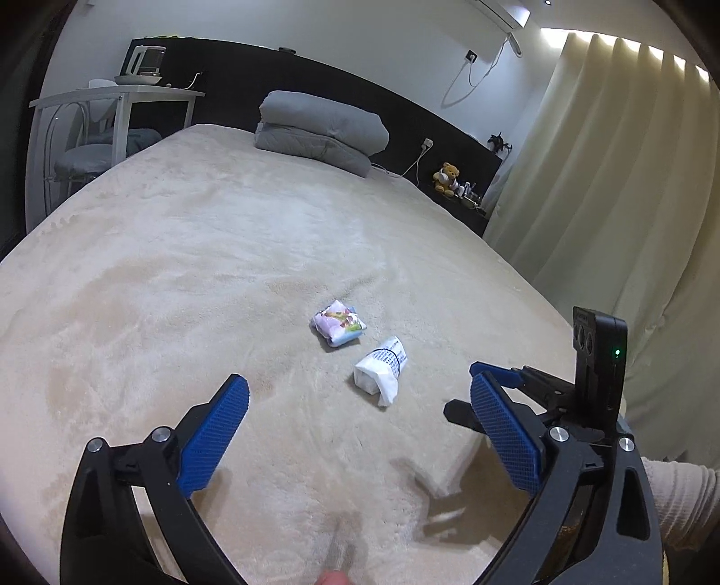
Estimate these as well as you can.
Prompt: Give me the range from the camera to pixel 476,392. [mm] Return JSON.
Response: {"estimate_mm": 110}

Prompt: Say whether pixel 497,155 is located less than 3600 millimetres from the camera that shot this. Return JSON.
Response: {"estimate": true}

Prompt: Camera distance of pixel 433,299, in mm? Return JSON.
Response: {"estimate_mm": 484}

